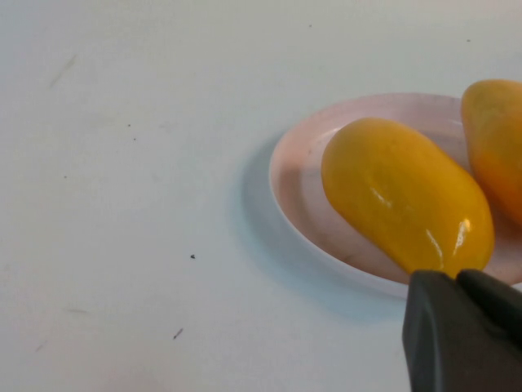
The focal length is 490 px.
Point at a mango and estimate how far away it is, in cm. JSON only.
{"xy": [395, 187], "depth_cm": 24.5}
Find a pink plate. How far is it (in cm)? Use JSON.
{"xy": [338, 245], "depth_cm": 29.0}
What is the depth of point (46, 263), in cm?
29.5
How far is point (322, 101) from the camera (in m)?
0.41
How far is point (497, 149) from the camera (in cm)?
26.3
